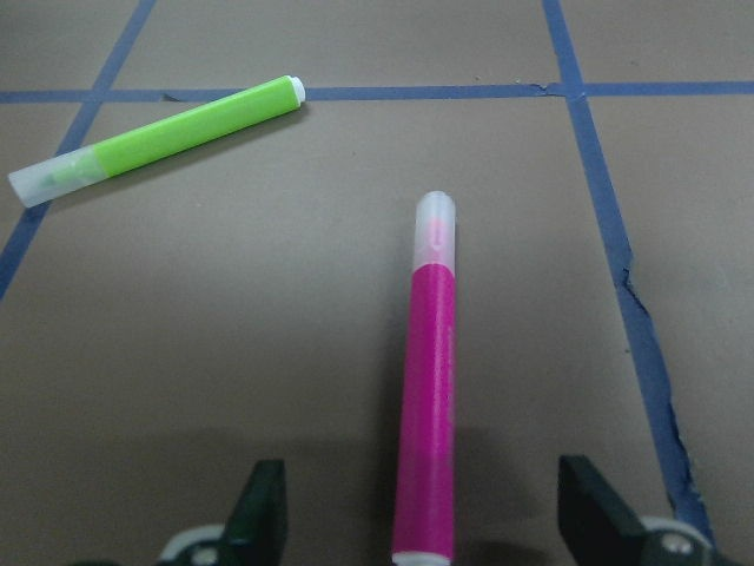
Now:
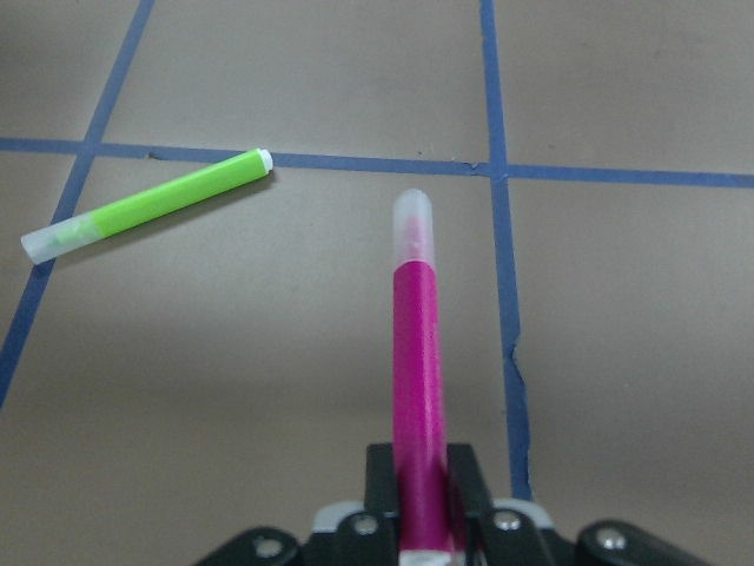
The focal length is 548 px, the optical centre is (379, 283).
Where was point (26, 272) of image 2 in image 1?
[15, 217]
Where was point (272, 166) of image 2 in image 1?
[306, 98]
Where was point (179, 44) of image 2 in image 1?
out of view
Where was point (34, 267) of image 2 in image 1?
[25, 210]
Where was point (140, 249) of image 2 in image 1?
[151, 189]
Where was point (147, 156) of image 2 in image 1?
[162, 99]
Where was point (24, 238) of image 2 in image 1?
[13, 176]
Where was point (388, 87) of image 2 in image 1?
[433, 21]
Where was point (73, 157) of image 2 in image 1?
[78, 105]
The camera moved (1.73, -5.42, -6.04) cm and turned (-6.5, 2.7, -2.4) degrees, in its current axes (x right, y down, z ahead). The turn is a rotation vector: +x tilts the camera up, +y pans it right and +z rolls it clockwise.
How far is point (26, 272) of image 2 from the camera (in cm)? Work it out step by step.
Same point in image 1: (15, 217)
Lens distortion: small
Corrected for the turn = (15, 217) rotated by (6.5, -2.7, 2.4) degrees = (-28, 133)
Shift in y = 133 − 272 = -139 px
Pixels from centre = 133 − 283 = -150 px
Depth = (focal length × move down − pixels from centre × move ahead) / shift = (548 × (-5.42) − (-150) × (-6.04)) / (-139) = (-2970.16 − 906) / (-139) = -3876.16 / (-139) = 27.9 cm
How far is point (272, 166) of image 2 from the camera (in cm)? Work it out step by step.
Same point in image 1: (306, 98)
Lens distortion: small
Corrected for the turn = (306, 98) rotated by (6.5, -2.7, 2.4) degrees = (285, 20)
Shift in y = 20 − 166 = -146 px
Pixels from centre = 20 − 283 = -263 px
Depth = (focal length × move down − pixels from centre × move ahead) / shift = (548 × (-5.42) − (-263) × (-6.04)) / (-146) = (-2970.16 − 1588.52) / (-146) = -4558.68 / (-146) = 31.2 cm
